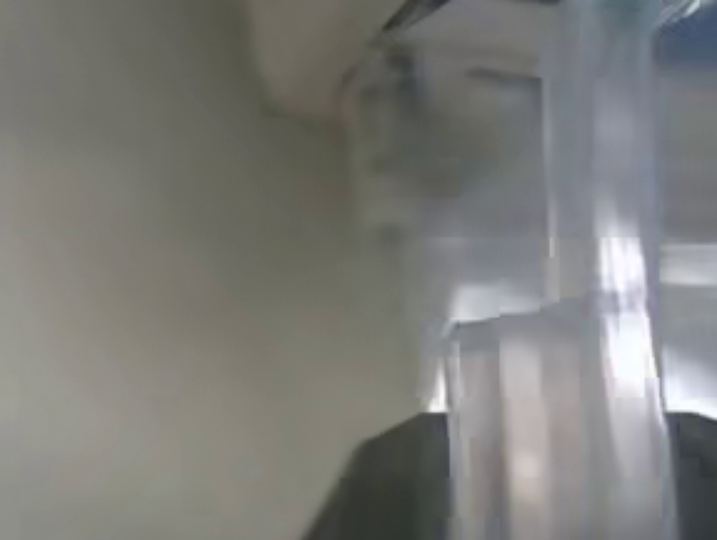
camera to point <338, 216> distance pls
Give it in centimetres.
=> 14.9 centimetres
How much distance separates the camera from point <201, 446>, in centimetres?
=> 14.2 centimetres
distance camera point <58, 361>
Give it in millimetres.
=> 142 millimetres
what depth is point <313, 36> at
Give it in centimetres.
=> 13.6 centimetres
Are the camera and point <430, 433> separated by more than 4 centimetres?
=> Yes
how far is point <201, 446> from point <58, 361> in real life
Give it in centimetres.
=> 2.2 centimetres
